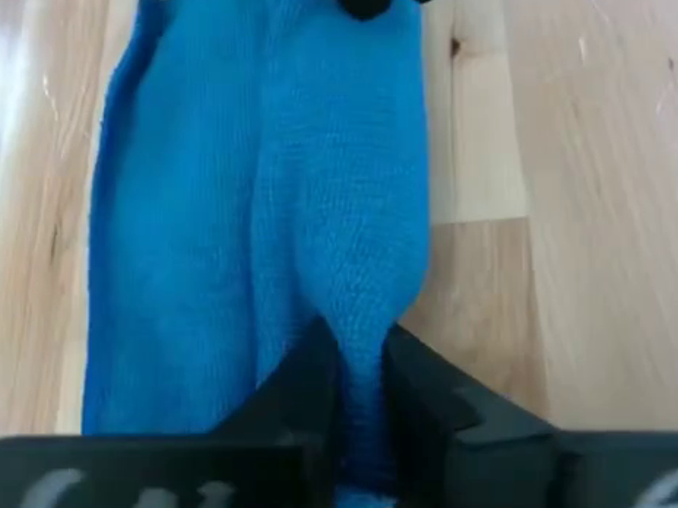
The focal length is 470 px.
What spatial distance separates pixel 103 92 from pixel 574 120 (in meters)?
0.136

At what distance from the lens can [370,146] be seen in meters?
0.102

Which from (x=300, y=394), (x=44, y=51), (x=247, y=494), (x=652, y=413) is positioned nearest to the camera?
(x=247, y=494)

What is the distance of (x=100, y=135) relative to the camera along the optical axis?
136mm

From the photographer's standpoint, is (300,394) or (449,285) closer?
(300,394)

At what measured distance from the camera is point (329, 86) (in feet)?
0.349

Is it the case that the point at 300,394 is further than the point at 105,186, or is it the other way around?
the point at 105,186

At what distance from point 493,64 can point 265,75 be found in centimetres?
5.5

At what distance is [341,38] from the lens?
0.109 metres

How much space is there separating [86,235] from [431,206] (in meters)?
0.100

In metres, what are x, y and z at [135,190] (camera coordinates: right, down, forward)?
(-0.057, -0.018, 0.128)

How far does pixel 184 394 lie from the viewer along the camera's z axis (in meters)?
0.109

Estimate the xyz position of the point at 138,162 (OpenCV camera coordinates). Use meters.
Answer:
(-0.057, -0.026, 0.130)

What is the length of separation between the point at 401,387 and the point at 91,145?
0.410 ft

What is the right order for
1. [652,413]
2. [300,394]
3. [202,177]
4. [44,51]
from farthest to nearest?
[44,51] > [202,177] > [652,413] > [300,394]

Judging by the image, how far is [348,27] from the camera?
110mm

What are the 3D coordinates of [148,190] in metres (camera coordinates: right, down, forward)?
(-0.052, -0.017, 0.126)

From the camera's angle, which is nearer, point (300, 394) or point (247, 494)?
point (247, 494)

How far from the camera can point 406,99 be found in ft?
0.352

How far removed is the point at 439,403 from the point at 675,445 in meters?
0.033

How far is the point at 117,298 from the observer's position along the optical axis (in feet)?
0.398

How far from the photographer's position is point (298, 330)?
0.100 metres

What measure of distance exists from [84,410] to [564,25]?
151mm
